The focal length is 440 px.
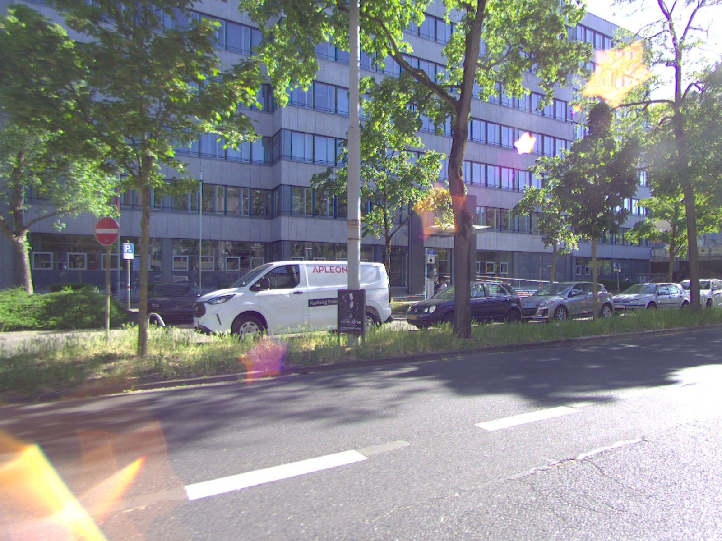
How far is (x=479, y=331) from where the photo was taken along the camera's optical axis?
11.3m

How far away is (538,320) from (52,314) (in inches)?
637

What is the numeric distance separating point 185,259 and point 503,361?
26.6m

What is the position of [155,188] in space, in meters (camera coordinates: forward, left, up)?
(8.48, 3.87, 1.48)

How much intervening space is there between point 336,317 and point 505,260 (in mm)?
35037

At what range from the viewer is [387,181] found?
23.2 meters

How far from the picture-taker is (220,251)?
31.9 meters

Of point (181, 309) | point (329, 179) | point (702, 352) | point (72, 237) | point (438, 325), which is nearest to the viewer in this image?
point (702, 352)

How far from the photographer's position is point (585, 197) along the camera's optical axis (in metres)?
13.3

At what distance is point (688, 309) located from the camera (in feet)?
53.6

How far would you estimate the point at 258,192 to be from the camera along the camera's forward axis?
35.3 meters

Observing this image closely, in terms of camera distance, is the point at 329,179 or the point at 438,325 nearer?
the point at 438,325

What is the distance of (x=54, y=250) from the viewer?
27.8m

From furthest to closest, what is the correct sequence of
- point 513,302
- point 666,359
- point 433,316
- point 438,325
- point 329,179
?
1. point 329,179
2. point 513,302
3. point 433,316
4. point 438,325
5. point 666,359

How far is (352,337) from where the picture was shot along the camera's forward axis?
921 centimetres

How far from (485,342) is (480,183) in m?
32.3

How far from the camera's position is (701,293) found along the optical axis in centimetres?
2010

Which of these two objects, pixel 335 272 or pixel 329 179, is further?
pixel 329 179

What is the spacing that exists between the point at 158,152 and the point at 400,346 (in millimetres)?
5946

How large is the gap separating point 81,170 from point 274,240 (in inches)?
647

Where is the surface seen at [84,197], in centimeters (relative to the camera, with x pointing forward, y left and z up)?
(1616, 987, 251)

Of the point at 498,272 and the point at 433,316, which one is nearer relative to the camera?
the point at 433,316

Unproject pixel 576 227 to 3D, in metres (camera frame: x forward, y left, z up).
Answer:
(14.17, -6.98, 1.34)
